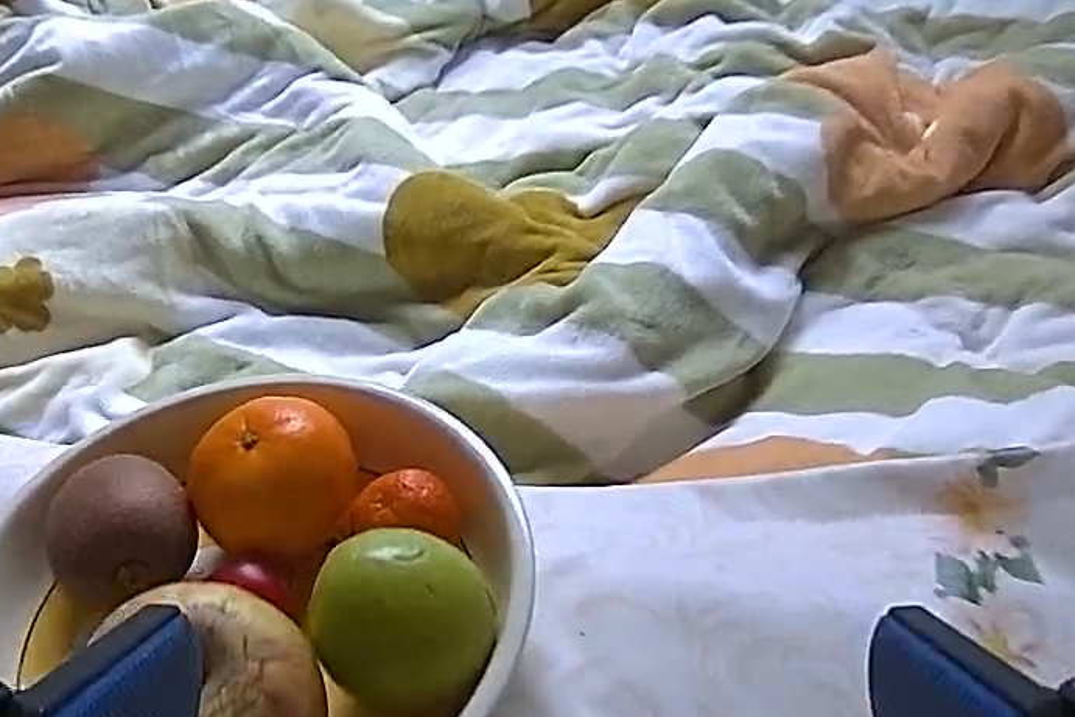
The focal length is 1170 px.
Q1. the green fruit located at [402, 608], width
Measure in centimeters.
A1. A gripper closing on the green fruit located at [402, 608] needs an opening of about 5.1 cm.

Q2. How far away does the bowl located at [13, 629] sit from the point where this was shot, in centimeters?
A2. The bowl located at [13, 629] has a depth from the camera of 36.0 cm.

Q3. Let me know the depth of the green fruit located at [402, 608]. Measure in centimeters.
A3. The green fruit located at [402, 608] has a depth from the camera of 30.7 cm.

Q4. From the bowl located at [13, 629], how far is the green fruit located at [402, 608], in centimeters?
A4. The actual distance between the bowl located at [13, 629] and the green fruit located at [402, 608] is close to 15.3 cm.

